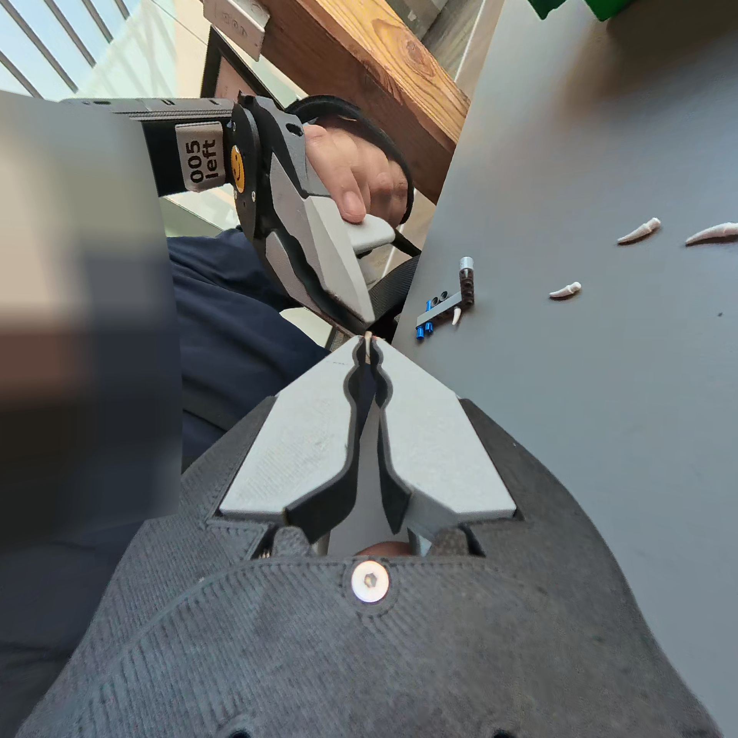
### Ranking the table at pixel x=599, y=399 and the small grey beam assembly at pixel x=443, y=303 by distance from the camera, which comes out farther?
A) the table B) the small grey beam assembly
B)

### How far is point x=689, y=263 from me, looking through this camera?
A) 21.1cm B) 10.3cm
B)

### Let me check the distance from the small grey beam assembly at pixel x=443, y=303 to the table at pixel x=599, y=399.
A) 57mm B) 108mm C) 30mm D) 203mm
B)

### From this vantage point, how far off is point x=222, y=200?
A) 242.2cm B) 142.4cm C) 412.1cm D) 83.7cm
A)

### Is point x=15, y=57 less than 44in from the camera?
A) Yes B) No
B)

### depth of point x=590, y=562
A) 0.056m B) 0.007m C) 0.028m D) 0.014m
A)

